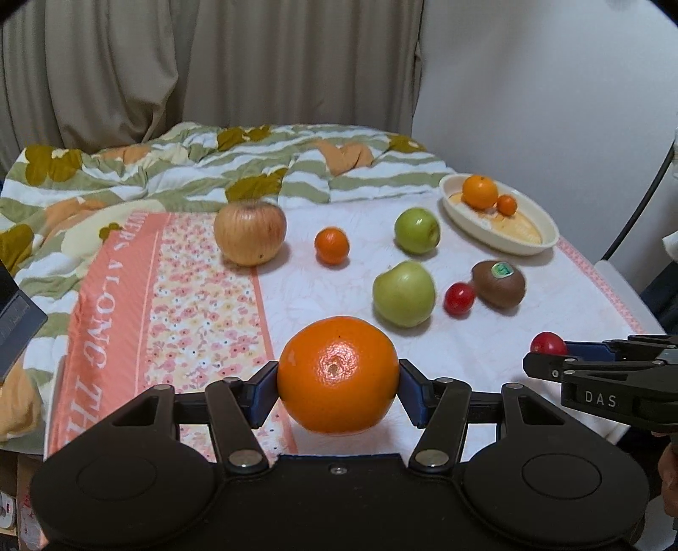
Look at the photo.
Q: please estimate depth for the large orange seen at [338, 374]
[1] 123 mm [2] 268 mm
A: 1
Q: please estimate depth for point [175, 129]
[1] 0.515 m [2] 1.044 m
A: 2
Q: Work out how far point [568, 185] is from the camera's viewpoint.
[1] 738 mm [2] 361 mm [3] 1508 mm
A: 1
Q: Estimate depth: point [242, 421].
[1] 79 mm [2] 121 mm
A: 1
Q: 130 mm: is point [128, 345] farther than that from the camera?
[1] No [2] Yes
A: 2
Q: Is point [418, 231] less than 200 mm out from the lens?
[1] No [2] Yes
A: 1
